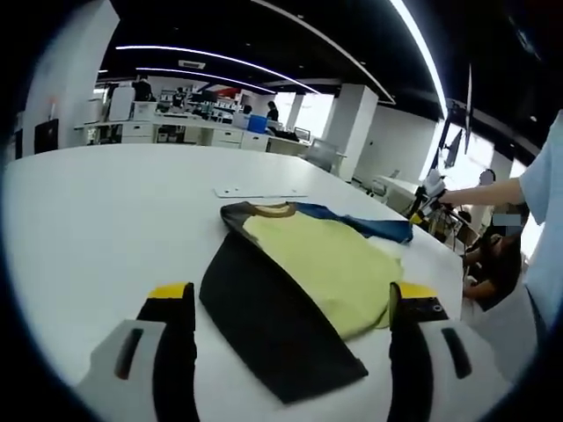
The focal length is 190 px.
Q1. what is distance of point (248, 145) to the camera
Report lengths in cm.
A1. 235 centimetres

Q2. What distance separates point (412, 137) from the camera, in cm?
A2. 394 centimetres

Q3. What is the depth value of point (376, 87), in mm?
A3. 3574 millimetres

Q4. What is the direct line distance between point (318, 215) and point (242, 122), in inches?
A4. 104 inches

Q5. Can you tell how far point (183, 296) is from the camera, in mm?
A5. 80 millimetres

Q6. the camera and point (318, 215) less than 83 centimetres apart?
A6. yep

